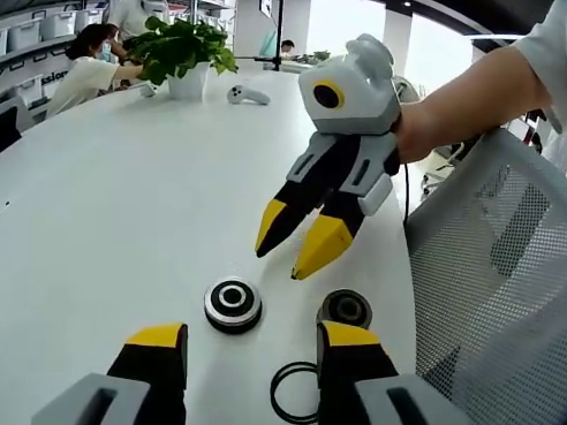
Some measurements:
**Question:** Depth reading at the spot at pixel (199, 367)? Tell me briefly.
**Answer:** Roughly 13.5 cm from the viewpoint.

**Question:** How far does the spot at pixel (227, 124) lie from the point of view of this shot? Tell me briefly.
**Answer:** Depth: 50.2 cm.

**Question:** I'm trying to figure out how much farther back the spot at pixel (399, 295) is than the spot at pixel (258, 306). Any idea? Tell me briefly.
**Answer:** The spot at pixel (399, 295) is farther by 4.3 cm.

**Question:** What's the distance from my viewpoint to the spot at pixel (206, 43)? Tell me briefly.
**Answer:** 57.4 cm.

